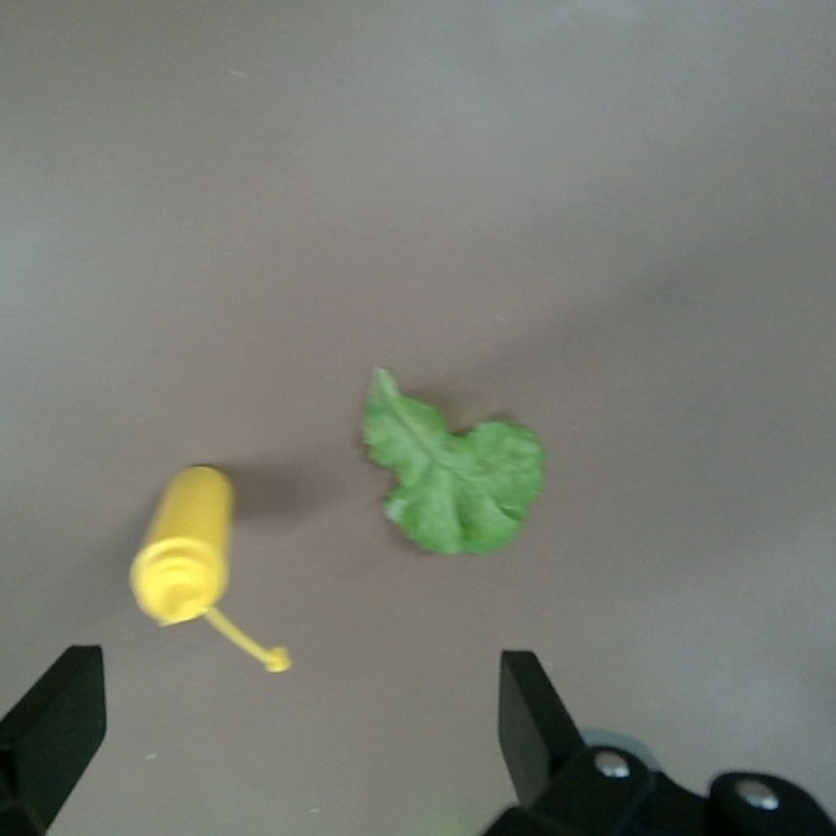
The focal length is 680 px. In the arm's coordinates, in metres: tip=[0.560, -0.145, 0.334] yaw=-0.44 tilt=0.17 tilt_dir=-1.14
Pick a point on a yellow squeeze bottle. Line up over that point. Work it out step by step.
Yellow squeeze bottle: pixel (183, 546)
Spot straight below the gripper: (272, 400)
Gap right in the picture ≈ -0.054 m
Gap up in the picture ≈ -0.053 m
Picture right, in the arm's axes = (cos(yaw), sin(yaw)) = (cos(-0.44), sin(-0.44)) = (0.905, -0.426)
Picture up, in the arm's axes = (-sin(yaw), cos(yaw)) = (0.426, 0.905)
Move = gap right · picture right + gap up · picture up = -0.054 · (0.905, -0.426) + (-0.053) · (0.426, 0.905) = (-0.071, -0.025) m
Goal = tip + move = (0.560, -0.145) + (-0.071, -0.025) = (0.489, -0.170) m
Distance to move = √((-0.071)² + (-0.025)²) = 0.075 m
Lined up to begin with (within 0.02 m)? 0.075 ≥ 0.02, so no
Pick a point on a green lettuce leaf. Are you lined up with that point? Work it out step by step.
Green lettuce leaf: pixel (462, 479)
Spot straight below the gripper: (272, 400)
Gap right in the picture ≈ 0.142 m
Gap up in the picture ≈ -0.066 m
Picture right, in the arm's axes = (cos(yaw), sin(yaw)) = (cos(-0.44), sin(-0.44)) = (0.905, -0.426)
Picture up, in the arm's axes = (-sin(yaw), cos(yaw)) = (0.426, 0.905)
Move = gap right · picture right + gap up · picture up = 0.142 · (0.905, -0.426) + (-0.066) · (0.426, 0.905) = (0.100, -0.120) m
Goal = tip + move = (0.560, -0.145) + (0.100, -0.120) = (0.660, -0.265) m
Distance to move = √(0.100² + (-0.120)²) = 0.156 m
Lined up (within 0.02 m)? 0.156 ≥ 0.02, so no
